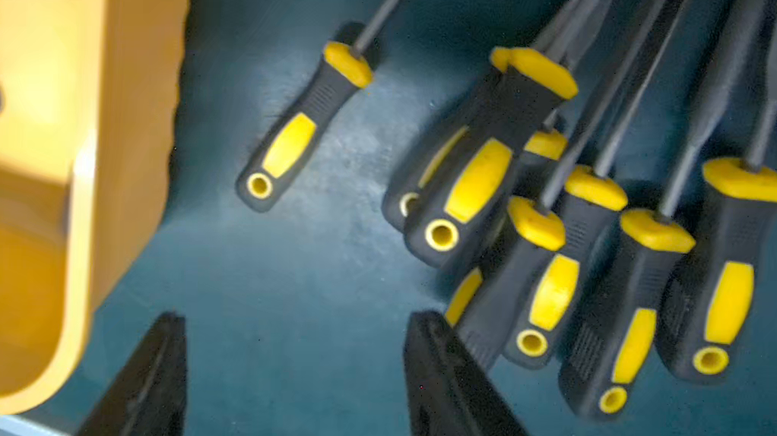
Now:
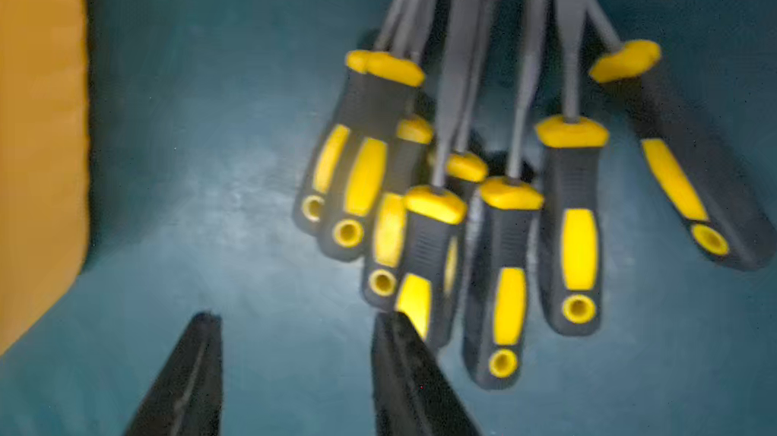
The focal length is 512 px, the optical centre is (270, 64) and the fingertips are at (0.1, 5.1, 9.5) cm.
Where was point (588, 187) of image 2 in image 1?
[756, 240]
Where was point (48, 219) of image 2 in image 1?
[140, 184]
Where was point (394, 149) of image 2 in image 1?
[517, 159]
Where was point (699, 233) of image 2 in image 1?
out of view
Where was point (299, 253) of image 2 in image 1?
[384, 246]
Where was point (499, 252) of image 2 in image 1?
[637, 291]
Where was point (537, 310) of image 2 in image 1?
[656, 351]
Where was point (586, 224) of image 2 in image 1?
[745, 279]
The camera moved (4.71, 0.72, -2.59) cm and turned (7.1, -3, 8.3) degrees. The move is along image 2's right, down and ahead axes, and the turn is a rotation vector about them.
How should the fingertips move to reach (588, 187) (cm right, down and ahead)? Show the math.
Same point in image 1: (756, 240)
Lens distortion: small
Without the rotation = (756, 240) rotated by (-7.1, 3, -8.3) degrees = (862, 243)
Shift in x = 862 − 588 = 274 px
Pixels from centre = 862 − 270 = 592 px
Depth = (focal length × move right − pixels from centre × move ahead) / shift = (512 × 4.71 − 592 × (-2.59)) / 274 = (2411.52 − (-1533.28)) / 274 = 3944.8 / 274 = 14.4 cm
Right of the camera ≈ 9.0 cm
Down from the camera ≈ 3.2 cm
Offset = (right, down, depth) − fingertips = (9.0, 3.2, 14.4) − (0.1, 5.1, 9.5) = (8.9, -1.9, 4.9) cm
Is that point where the fingertips would close? no
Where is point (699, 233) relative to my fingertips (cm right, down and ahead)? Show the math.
Same point in image 1: out of view, so can't triangulate
Estimated depth ≈ 13.9 cm
Right of the camera ≈ 11.7 cm
Down from the camera ≈ 4.3 cm
Offset = (right, down, depth) − fingertips = (11.7, 4.3, 13.9) − (0.1, 5.1, 9.5) = (11.6, -0.8, 4.4) cm
Is that point where the fingertips would close? no
